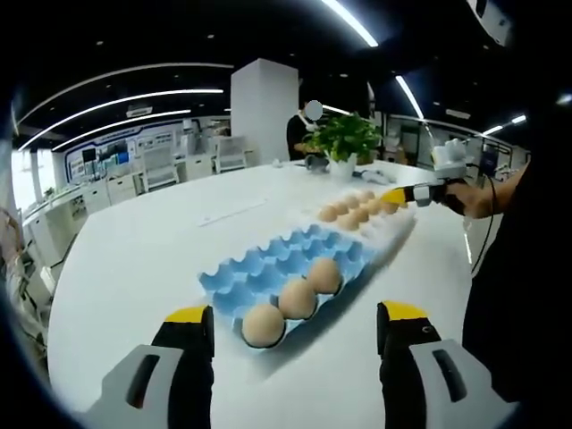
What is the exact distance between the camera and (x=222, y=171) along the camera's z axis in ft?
8.65

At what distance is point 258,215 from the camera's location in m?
0.49

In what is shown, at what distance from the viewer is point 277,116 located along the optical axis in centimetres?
321.5

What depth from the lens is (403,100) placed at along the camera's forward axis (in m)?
3.99

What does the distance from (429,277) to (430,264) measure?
40 millimetres

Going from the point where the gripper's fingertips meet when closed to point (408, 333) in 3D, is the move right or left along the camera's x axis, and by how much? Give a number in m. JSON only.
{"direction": "right", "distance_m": 0.058}

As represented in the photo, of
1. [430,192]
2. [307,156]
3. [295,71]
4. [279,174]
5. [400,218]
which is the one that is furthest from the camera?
[295,71]

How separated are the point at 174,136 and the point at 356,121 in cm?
709.8

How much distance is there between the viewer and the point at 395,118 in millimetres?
5177

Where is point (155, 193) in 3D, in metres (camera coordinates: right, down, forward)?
(-0.659, -0.118, 0.735)

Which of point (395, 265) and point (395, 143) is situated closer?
point (395, 265)

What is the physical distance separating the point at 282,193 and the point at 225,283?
0.47 m

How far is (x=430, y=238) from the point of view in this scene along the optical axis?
367 mm

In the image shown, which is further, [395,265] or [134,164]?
[134,164]

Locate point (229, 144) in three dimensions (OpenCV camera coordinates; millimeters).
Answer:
(-988, -1140, 2670)

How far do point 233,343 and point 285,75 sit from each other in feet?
13.61

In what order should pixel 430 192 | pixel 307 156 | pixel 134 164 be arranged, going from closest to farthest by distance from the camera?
1. pixel 430 192
2. pixel 307 156
3. pixel 134 164

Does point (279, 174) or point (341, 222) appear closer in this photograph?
point (341, 222)

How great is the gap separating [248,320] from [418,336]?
0.482ft

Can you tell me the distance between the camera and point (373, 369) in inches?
5.33

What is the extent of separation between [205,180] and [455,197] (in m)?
1.02

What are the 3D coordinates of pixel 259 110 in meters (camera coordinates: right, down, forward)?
(-0.593, -1.908, 2.948)

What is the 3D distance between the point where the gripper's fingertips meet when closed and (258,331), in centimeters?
6.5

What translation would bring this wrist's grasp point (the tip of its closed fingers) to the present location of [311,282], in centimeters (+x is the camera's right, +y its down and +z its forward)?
(2.3, 2.3, 8.2)

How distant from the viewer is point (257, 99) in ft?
9.52

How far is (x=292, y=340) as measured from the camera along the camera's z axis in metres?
0.18

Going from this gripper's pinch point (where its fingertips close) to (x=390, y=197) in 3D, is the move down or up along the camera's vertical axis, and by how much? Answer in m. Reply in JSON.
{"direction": "up", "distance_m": 0.090}
